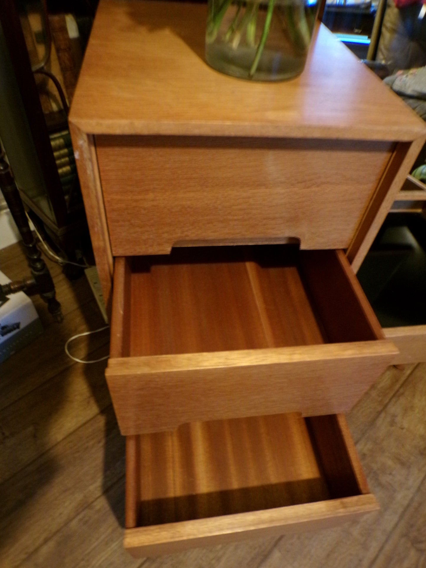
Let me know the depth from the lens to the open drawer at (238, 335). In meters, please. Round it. Approx. 0.83 meters.
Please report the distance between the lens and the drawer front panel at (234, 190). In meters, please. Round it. Approx. 0.66 meters.
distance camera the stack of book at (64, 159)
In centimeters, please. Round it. Approx. 102 centimeters.
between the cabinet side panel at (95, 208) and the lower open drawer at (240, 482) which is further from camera The lower open drawer.
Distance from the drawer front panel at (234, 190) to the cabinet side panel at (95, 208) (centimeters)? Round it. Approx. 18 centimeters.
